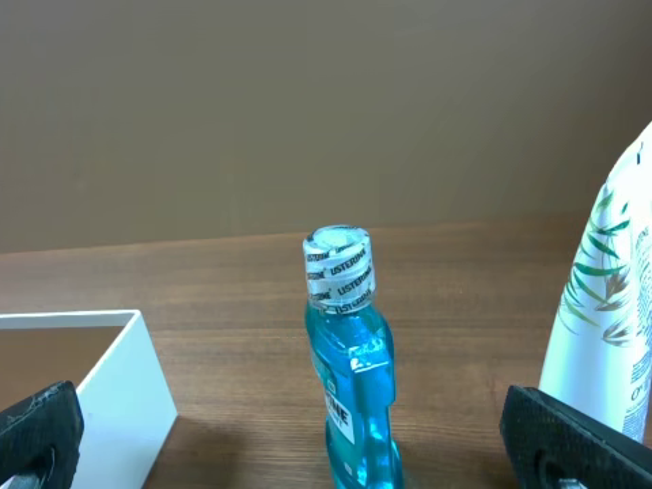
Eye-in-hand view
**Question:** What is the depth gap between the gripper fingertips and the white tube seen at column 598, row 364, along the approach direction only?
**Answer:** Approx. 0.064 m

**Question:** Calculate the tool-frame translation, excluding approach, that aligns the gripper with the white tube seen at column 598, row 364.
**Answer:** 0.114 m right, then 0.042 m down

